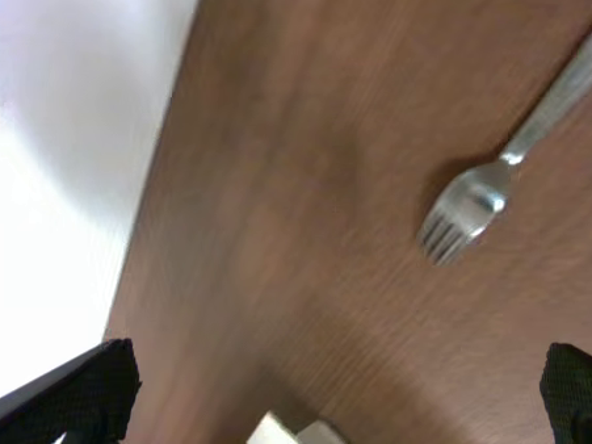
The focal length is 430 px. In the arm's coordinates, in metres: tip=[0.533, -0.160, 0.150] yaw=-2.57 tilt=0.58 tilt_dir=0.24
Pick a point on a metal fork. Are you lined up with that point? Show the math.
Metal fork: pixel (469, 202)
Going straight down, the gripper lands at: (490, 216)
Gap right in the image ≈ -0.011 m
Gap up in the image ≈ 0.006 m
Image right, in the arm's axes = (cos(yaw), sin(yaw)) = (cos(-2.57), sin(-2.57)) = (-0.841, -0.541)
Image up, in the arm's axes = (-sin(yaw), cos(yaw)) = (0.541, -0.841)
Move = gap right · image right + gap up · image up = -0.011 · (-0.841, -0.541) + 0.006 · (0.541, -0.841) = (0.012, 0.001) m
Goal = tip + move = (0.533, -0.160) + (0.012, 0.001) = (0.545, -0.159) m
Distance to move = √(0.012² + 0.001²) = 0.012 m
Lined up (within 0.02 m)? 0.012 < 0.02, so yes
